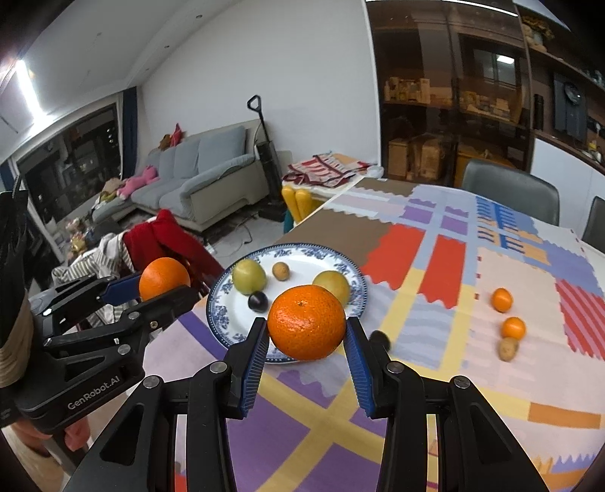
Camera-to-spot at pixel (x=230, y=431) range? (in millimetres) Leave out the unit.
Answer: 179
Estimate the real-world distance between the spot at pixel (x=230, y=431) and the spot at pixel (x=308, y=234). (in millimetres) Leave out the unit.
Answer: 351
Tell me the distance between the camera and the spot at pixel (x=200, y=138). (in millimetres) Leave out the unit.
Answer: 2225
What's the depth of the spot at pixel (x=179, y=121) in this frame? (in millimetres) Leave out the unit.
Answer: 2511
